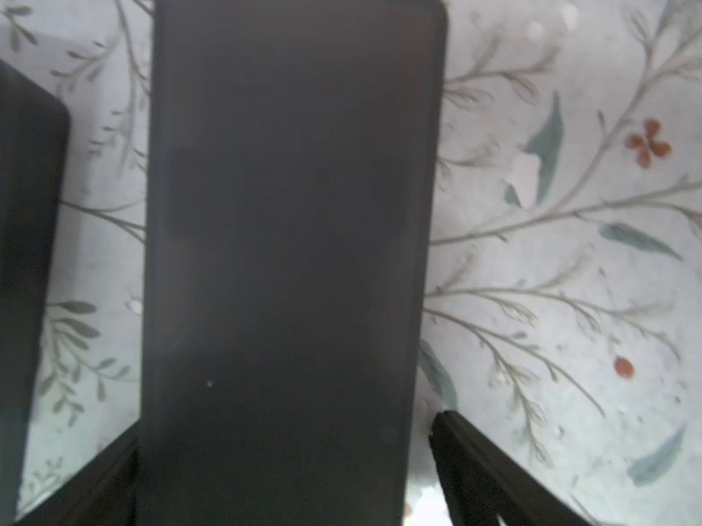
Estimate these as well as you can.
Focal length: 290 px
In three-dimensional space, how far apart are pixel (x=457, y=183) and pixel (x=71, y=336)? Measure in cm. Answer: Around 13 cm.
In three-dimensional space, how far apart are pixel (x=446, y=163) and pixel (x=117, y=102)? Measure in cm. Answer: Around 10 cm.
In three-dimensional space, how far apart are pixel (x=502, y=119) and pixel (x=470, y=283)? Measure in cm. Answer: Around 5 cm.
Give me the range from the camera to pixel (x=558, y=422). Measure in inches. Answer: Around 4 in.
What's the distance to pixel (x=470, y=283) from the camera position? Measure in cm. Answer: Around 10 cm.
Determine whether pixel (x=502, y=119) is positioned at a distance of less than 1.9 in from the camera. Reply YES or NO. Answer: NO.
